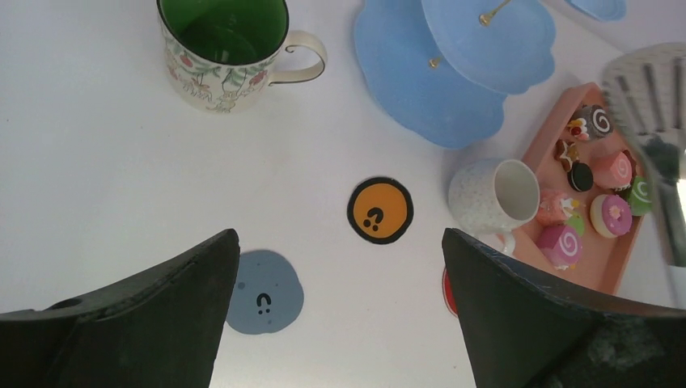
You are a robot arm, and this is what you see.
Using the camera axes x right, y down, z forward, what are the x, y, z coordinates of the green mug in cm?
(-12.5, -17.1, 37.0)
